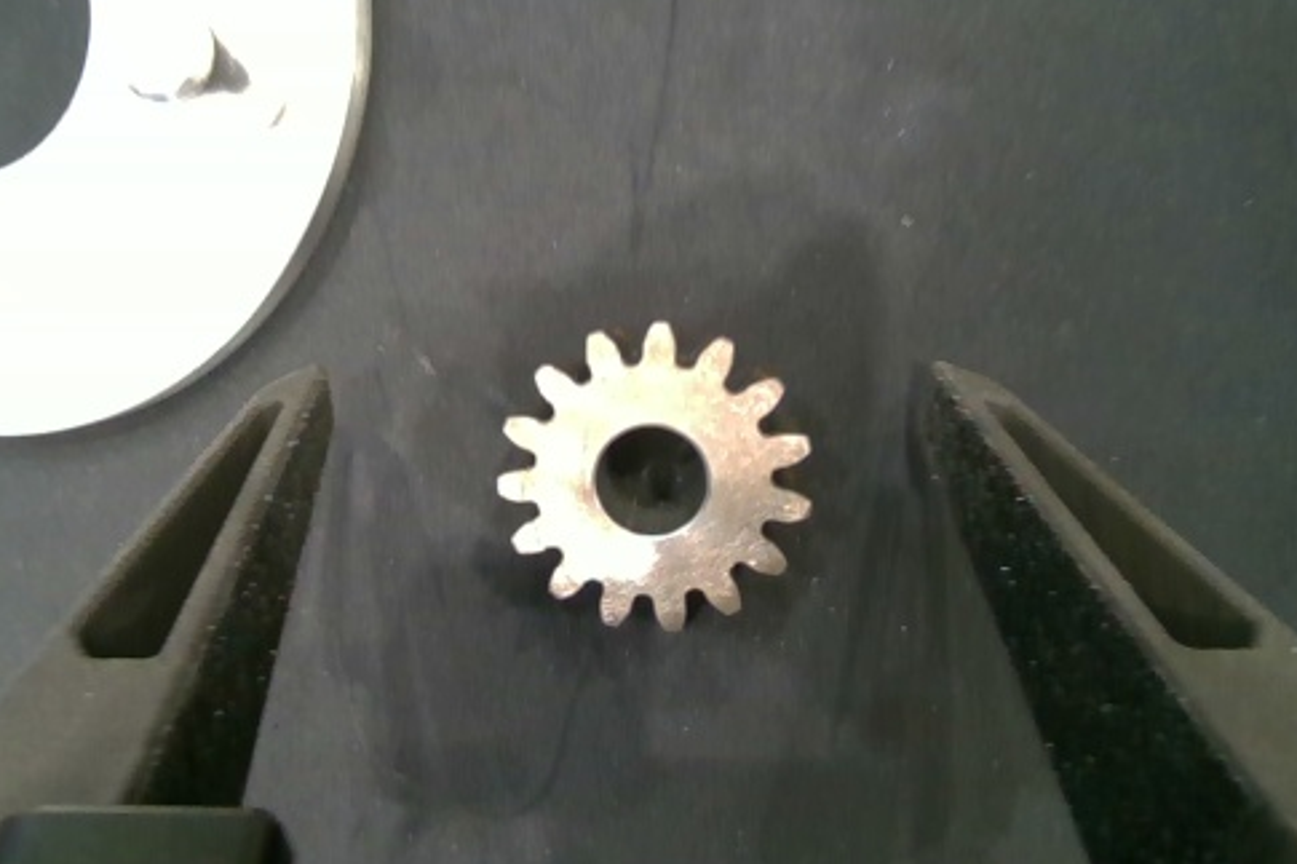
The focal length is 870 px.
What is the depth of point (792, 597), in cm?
14.1
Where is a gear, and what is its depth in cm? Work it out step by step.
Pixel: (656, 413)
Edges: (644, 595), (669, 326)
Apparent size = √((669 − 644)² + (595 − 326)²) = 270 px
Real size ≈ 4.0 cm
Depth = focal length × real size ÷ apparent size = 870 × 4.0 ÷ 270 = 12.9 cm
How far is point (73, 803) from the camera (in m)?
0.066
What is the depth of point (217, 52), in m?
0.131
